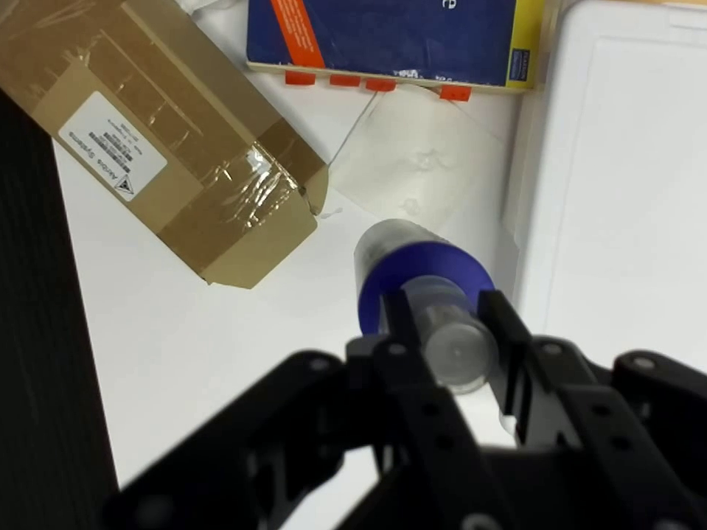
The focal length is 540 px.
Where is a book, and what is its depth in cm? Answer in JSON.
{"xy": [394, 37], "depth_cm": 44.0}
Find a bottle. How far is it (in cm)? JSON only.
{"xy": [416, 260], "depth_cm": 18.8}
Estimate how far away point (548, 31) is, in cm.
43.1
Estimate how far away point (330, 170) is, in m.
0.504
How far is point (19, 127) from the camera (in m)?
1.194
